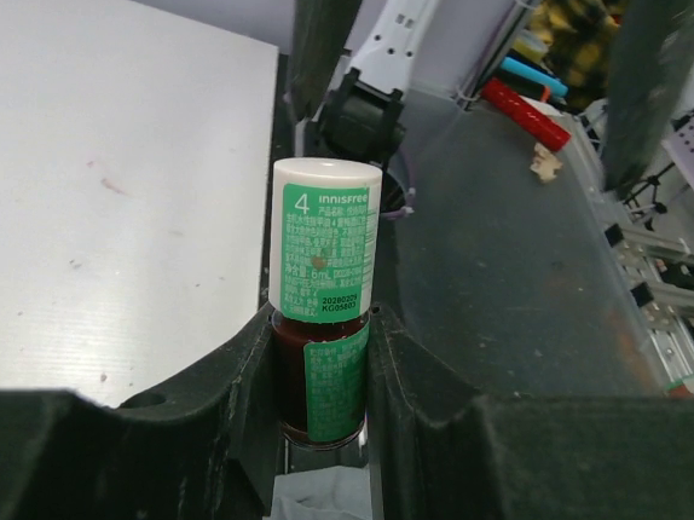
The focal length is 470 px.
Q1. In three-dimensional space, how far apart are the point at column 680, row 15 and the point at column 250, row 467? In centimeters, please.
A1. 12.4

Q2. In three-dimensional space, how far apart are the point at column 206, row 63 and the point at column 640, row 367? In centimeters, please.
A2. 70.5

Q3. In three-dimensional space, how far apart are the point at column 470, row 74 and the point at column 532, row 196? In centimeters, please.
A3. 23.6

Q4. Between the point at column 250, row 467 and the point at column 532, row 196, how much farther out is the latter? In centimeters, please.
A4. 65.2

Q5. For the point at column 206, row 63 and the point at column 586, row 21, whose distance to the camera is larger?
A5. point at column 586, row 21

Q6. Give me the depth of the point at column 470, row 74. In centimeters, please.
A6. 79.2

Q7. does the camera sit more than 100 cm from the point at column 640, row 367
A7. no

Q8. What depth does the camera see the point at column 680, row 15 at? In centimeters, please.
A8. 9.6

